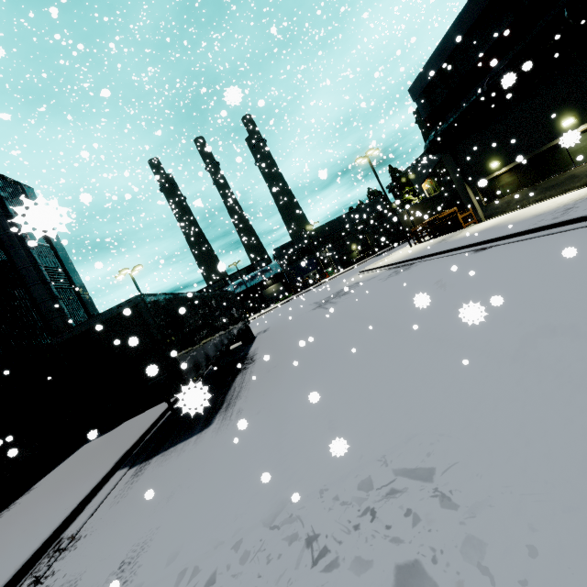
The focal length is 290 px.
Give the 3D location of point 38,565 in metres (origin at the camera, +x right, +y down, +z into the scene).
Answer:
(-4.46, 4.75, 5.13)

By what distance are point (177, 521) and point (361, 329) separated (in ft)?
23.3

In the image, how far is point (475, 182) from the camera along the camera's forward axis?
2011 cm

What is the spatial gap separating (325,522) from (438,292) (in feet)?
27.0

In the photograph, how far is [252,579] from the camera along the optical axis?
9.55ft

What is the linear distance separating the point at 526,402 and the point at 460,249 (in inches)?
520

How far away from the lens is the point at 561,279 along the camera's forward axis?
604 centimetres

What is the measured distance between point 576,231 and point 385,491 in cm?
1000

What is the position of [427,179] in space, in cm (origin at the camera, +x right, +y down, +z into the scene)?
(2346, -1994, 5125)

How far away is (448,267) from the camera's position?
495 inches

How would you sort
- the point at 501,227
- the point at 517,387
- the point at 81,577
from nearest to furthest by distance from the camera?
the point at 517,387 < the point at 81,577 < the point at 501,227

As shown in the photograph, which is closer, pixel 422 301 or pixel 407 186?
pixel 422 301

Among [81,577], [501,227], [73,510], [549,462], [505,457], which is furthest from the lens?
[501,227]

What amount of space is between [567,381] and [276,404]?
5.46m

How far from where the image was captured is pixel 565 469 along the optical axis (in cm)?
248

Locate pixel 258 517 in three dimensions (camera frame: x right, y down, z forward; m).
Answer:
(-0.44, 2.82, 3.70)

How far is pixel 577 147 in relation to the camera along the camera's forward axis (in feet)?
45.6

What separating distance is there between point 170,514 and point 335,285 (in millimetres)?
29065

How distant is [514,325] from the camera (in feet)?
17.1

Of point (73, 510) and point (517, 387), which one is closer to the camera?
point (517, 387)

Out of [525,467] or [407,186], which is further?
[407,186]

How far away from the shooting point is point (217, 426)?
25.2 feet

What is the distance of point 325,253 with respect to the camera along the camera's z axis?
2218 inches
